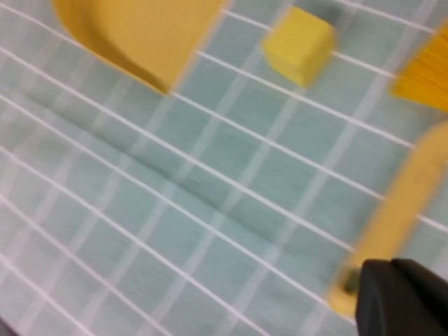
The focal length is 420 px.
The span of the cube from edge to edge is 0.044 m.
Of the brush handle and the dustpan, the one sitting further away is the dustpan.
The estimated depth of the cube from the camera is 0.282 m.
